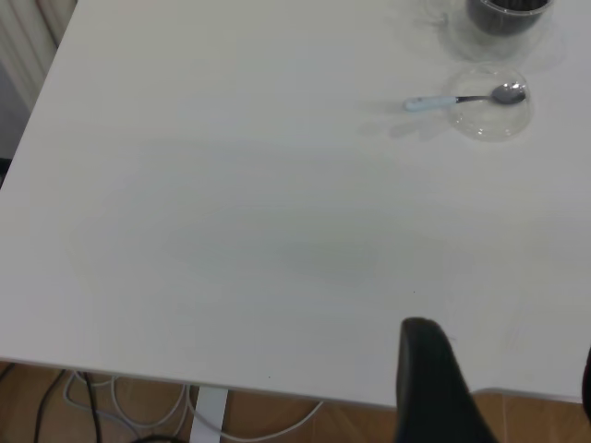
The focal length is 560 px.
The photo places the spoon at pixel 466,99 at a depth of 22.5 inches.
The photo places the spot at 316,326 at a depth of 18.7 inches.
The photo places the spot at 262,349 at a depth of 18.4 inches.
